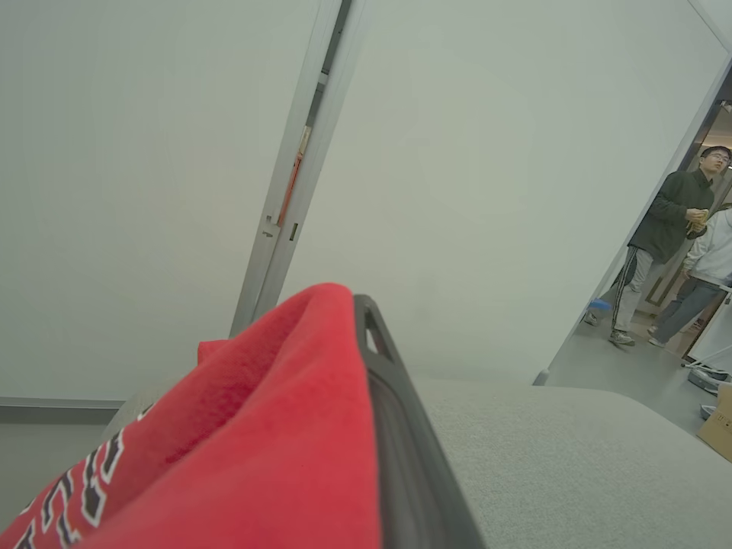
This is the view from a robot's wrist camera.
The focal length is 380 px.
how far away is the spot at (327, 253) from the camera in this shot Somewhere near 74.4 centimetres.
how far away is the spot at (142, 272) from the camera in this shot Somewhere near 60.9 centimetres.
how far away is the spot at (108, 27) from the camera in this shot Somewhere near 45.8 centimetres.
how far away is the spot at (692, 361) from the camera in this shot Somewhere near 294.9 centimetres.
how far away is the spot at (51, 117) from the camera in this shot Somewhere near 47.2 centimetres.
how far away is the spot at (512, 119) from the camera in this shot Somewhere near 79.7 centimetres.
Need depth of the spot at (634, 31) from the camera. The camera is 82.9 centimetres from the spot at (634, 31).
